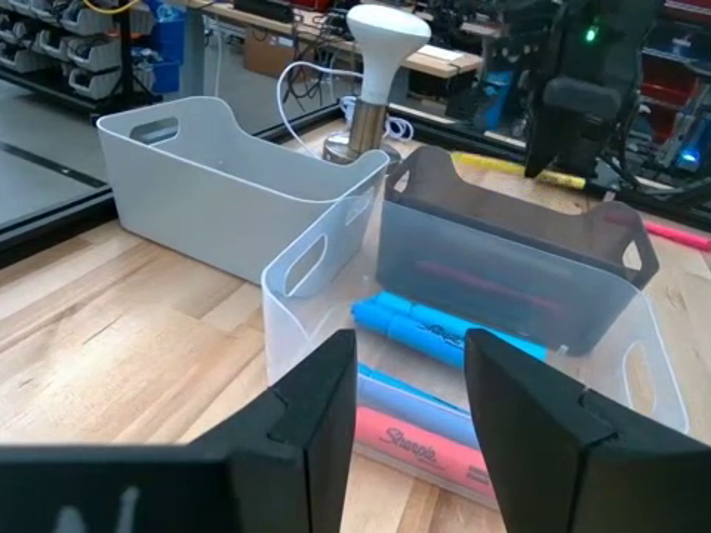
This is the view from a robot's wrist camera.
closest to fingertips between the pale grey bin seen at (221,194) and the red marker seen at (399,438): The red marker
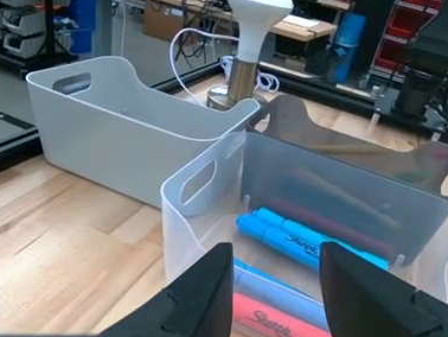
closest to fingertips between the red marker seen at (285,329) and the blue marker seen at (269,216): The red marker
